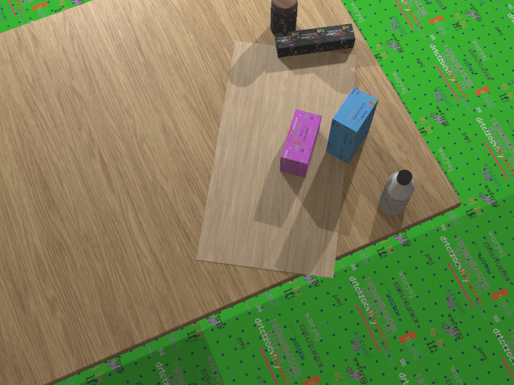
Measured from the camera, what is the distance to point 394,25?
2.746 meters

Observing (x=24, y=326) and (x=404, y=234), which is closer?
(x=24, y=326)

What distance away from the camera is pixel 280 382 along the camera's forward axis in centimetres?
224.7

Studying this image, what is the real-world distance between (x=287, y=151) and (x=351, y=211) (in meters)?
0.197

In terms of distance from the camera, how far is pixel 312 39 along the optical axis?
1731mm

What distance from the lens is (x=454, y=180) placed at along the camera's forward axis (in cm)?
250.4

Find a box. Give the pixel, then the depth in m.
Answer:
(315, 40), 1.730 m

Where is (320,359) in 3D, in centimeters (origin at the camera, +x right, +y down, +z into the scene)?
(19.8, 52.6, 227.3)

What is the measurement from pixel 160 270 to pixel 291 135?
1.353 ft

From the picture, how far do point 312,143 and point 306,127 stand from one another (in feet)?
0.131

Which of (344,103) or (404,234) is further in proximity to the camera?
(404,234)

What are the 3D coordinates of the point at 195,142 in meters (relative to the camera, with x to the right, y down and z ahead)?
(-0.142, -0.116, 1.674)

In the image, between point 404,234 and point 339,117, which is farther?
point 404,234

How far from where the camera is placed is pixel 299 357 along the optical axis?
7.466 feet

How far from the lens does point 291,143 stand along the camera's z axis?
1.588 meters

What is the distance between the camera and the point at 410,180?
147.7 cm

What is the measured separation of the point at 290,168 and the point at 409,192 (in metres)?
0.271

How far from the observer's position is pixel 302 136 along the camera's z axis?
1594mm
